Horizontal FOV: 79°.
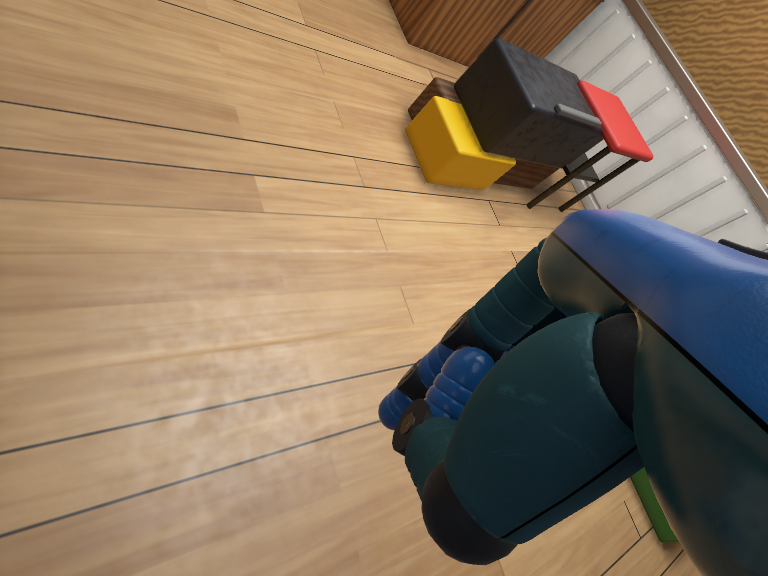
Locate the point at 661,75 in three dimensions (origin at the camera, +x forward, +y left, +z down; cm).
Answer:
(252.0, -149.8, -114.7)

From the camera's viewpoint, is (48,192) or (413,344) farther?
(413,344)

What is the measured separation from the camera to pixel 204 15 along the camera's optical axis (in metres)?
1.69

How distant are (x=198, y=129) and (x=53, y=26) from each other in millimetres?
451

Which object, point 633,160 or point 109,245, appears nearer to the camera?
point 109,245

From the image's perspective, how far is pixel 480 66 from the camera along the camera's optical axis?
1938 mm

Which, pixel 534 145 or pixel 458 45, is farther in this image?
pixel 458 45

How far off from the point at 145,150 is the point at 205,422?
77.4 cm

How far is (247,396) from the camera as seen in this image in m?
1.17

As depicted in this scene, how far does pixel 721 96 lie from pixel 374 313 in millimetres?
2349

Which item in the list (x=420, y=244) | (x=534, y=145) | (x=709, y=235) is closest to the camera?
(x=420, y=244)

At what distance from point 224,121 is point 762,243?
245.2 centimetres

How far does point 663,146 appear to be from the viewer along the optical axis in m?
2.53

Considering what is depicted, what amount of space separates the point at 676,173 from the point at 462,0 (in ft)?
4.72

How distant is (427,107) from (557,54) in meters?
1.52

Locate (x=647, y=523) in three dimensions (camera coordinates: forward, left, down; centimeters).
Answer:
(186.0, -105.0, 93.8)

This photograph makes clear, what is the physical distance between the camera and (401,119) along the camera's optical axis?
7.002ft

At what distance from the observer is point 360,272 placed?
61.81 inches

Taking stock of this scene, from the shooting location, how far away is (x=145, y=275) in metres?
1.15

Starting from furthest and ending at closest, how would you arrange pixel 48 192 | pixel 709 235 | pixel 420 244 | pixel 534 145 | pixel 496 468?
pixel 709 235 → pixel 534 145 → pixel 420 244 → pixel 48 192 → pixel 496 468

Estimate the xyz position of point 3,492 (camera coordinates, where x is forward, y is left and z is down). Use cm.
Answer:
(83.7, 68.2, 36.6)

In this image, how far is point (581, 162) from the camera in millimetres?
2435

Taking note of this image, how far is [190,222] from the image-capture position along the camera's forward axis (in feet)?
4.22
